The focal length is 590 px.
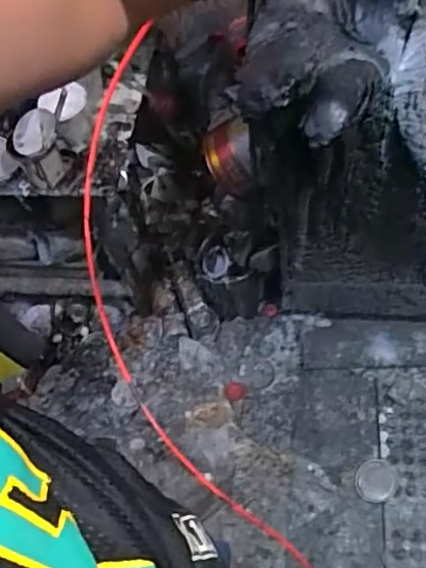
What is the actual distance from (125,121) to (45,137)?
257 millimetres

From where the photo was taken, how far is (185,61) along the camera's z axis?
54.75 inches

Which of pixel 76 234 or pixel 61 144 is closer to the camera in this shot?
pixel 61 144

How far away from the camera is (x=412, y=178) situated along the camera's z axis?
101.4 centimetres

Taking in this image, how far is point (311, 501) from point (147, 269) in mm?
718

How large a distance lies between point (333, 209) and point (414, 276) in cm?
32.4

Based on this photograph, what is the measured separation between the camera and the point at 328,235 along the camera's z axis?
4.060 feet

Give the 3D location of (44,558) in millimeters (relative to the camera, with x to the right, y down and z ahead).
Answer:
(-60, 98, 214)

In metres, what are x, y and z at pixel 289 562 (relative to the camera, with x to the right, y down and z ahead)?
(0.175, 0.632, 1.316)

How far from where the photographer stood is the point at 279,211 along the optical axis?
49.85 inches

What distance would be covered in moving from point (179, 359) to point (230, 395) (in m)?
0.171

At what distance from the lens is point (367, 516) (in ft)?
4.258

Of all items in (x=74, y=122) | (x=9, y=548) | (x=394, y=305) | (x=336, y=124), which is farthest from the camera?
(x=394, y=305)

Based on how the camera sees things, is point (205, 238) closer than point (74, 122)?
No

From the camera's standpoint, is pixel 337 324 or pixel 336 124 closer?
pixel 336 124

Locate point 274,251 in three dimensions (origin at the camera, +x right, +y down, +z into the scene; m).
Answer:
(0.144, -0.075, 1.381)

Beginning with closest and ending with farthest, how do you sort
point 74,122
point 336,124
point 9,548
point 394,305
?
point 9,548 < point 336,124 < point 74,122 < point 394,305

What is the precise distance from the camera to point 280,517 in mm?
1325

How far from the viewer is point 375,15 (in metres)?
0.815

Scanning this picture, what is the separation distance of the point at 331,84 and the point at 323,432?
92.3 centimetres

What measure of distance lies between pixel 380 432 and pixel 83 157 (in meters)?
0.920

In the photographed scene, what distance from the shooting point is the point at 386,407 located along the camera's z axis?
1.435 meters

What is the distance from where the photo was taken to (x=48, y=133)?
1.084 metres
